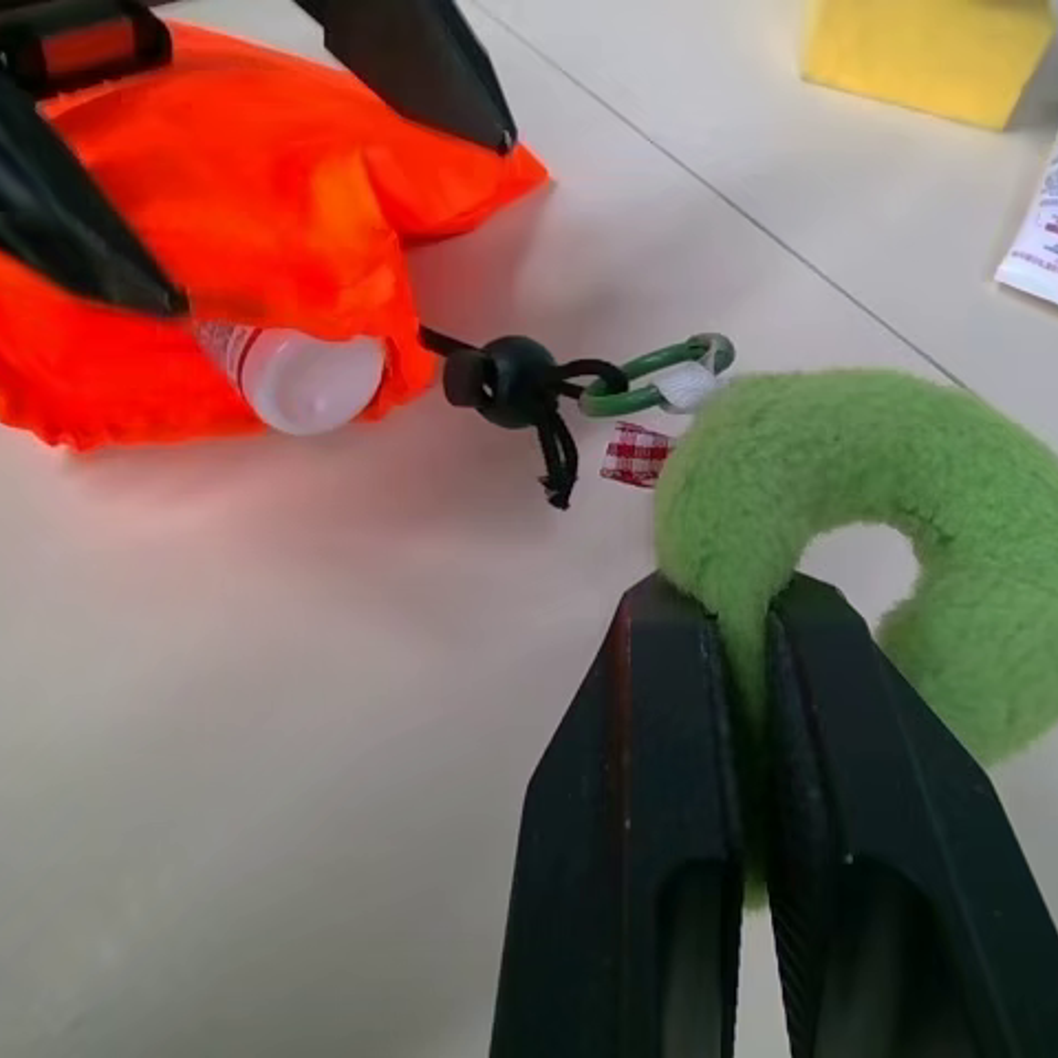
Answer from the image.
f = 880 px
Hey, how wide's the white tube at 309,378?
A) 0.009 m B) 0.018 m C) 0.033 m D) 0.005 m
C) 0.033 m

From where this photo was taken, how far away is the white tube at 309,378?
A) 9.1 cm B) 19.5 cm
B) 19.5 cm

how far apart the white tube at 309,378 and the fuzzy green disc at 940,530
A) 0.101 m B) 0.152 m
B) 0.152 m

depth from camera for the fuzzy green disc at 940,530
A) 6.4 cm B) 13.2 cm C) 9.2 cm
C) 9.2 cm

